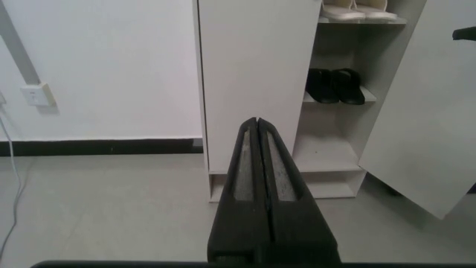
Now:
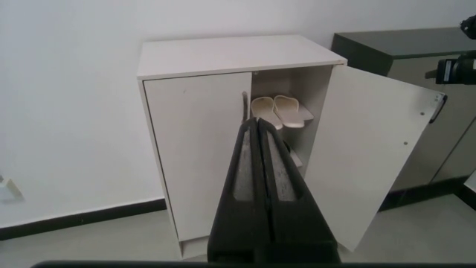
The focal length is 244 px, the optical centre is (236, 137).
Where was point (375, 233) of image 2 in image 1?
[467, 220]
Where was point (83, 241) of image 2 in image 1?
[110, 170]
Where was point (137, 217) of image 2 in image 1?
[168, 157]
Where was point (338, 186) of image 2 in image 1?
[437, 118]
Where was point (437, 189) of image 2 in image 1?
out of view
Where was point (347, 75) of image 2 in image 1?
out of view
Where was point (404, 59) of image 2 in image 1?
out of view
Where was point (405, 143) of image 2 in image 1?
out of view
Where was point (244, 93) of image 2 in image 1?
out of view
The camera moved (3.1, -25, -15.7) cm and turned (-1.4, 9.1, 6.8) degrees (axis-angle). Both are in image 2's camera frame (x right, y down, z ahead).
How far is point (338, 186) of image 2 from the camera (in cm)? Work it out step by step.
Same point in image 1: (437, 118)
Lens distortion: small
With the camera's turn undone = (437, 118) rotated by (1.4, -9.1, -6.8) degrees = (376, 95)
Disparity in y = 95 - 186 = -91 px
Pixels from centre = 95 - 137 = -42 px
Depth = (focal length · move down - pixels from centre · move ahead) / disparity = (244 · (-25) - (-42) · (-15.7)) / (-91) = (-6100 - 659.4) / (-91) = -6759.4 / (-91) = 74.3 cm
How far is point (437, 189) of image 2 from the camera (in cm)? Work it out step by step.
Same point in image 1: out of view, so can't triangulate
Depth by eye ≈ 115.4 cm
